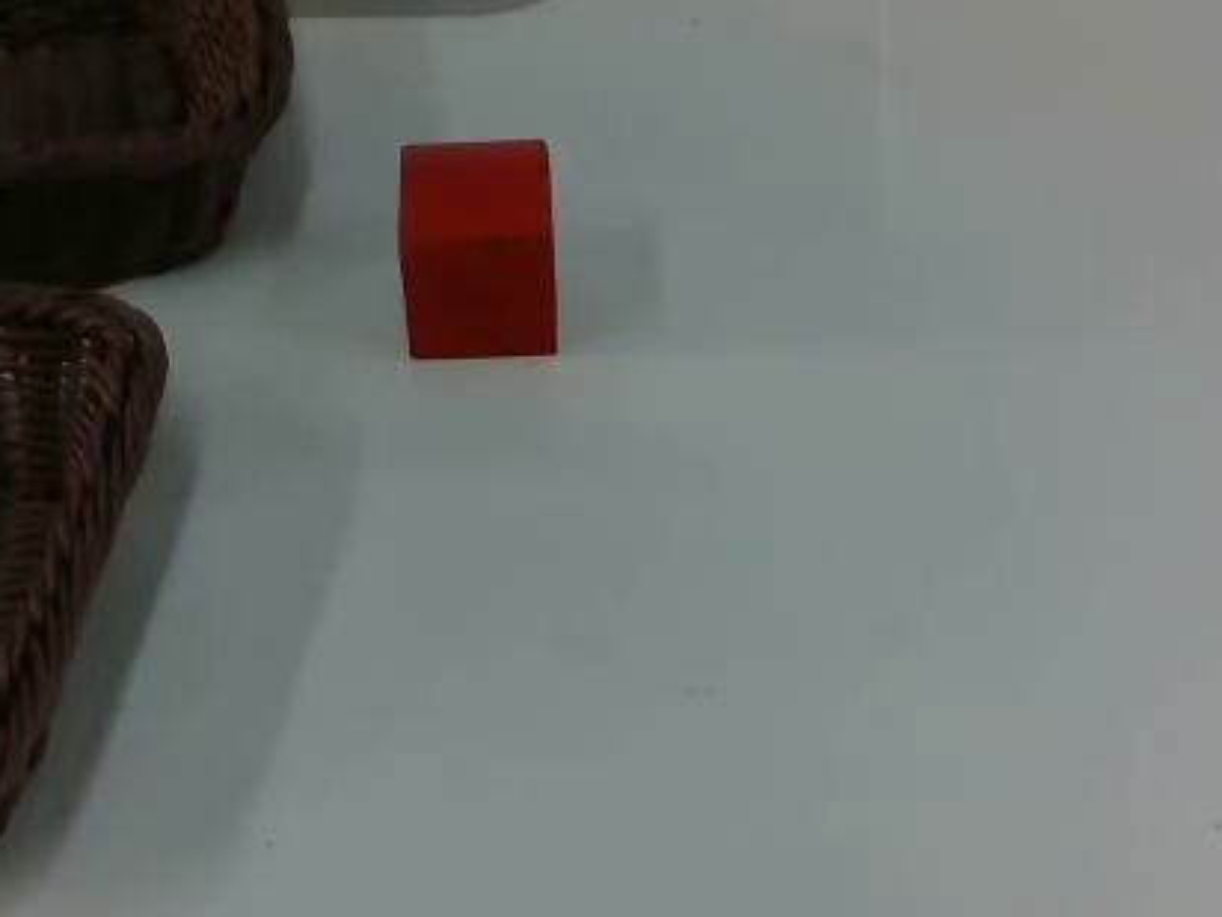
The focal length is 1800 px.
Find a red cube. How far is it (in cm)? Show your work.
Location: (479, 203)
Endpoints: (473, 146), (482, 357)
Apparent size = sqrt((482 - 473)**2 + (357 - 146)**2) = 211 px
True size ~ 6.6 cm
Distance from the camera = focal length * true size / apparent size = 1800 * 6.6 / 211 = 56.3 cm
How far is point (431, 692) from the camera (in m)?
0.503
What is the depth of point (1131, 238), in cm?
61.2
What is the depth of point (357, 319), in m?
0.609
